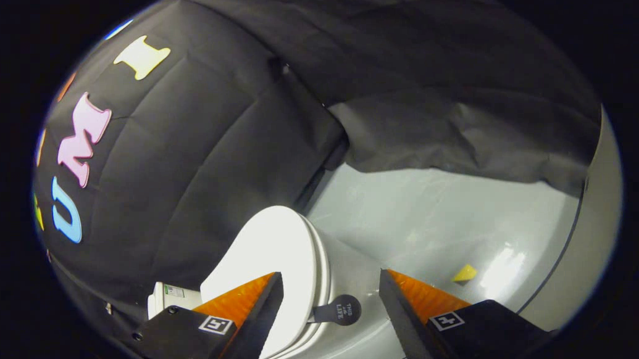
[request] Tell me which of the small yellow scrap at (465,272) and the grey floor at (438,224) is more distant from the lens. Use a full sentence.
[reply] Between the small yellow scrap at (465,272) and the grey floor at (438,224), the one lying at greater depth is the grey floor.
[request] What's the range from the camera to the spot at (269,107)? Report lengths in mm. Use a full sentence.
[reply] Along the camera's viewing axis, the spot at (269,107) is 662 mm out.
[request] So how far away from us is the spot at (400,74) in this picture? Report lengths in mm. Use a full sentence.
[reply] From where the picture was taken, the spot at (400,74) is about 463 mm away.
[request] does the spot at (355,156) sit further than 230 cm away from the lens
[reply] nope
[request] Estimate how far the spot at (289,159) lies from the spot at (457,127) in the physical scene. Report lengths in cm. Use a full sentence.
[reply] The direct distance between the spot at (457,127) and the spot at (289,159) works out to 61 cm.
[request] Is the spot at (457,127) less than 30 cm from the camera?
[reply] nope
